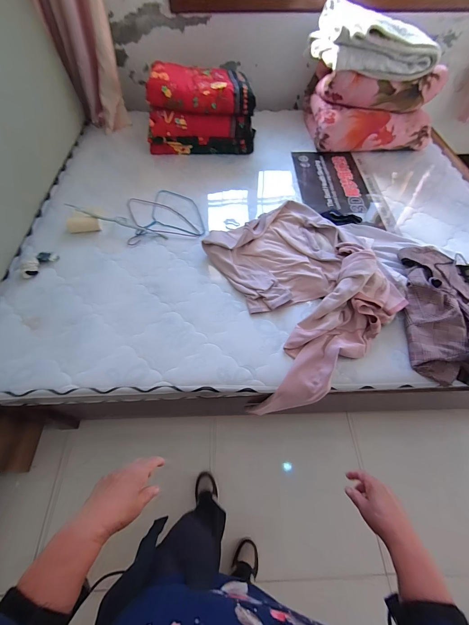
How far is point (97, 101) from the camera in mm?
1479

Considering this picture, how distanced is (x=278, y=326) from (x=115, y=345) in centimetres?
51.7

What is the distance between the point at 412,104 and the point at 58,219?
63.87 inches

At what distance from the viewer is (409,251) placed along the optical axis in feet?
3.150

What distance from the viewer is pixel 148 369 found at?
0.815 metres

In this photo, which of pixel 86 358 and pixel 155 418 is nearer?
pixel 86 358

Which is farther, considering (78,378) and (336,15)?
(336,15)

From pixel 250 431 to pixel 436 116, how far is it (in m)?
2.166

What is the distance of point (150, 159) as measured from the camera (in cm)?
142.1

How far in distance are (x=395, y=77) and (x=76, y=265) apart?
151.3 cm

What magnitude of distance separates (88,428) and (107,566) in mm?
520

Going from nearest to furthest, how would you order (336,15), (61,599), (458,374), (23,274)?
(61,599) < (458,374) < (23,274) < (336,15)

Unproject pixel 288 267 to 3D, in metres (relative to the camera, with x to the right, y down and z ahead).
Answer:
(0.193, -0.160, 0.981)

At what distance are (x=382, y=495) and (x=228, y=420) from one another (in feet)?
2.660

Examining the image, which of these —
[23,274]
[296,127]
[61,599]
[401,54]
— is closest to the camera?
[61,599]

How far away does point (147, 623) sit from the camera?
207 millimetres

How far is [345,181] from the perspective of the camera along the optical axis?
127.4 centimetres

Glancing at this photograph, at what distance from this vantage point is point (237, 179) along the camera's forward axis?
1.400 metres

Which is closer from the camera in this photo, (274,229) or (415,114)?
(274,229)

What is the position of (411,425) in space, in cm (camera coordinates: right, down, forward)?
(92.5, 59.3, 143.4)

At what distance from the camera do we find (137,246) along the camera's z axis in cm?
108.2

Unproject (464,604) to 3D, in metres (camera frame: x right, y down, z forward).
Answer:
(0.964, 1.226, 1.146)

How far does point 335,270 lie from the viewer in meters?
0.921
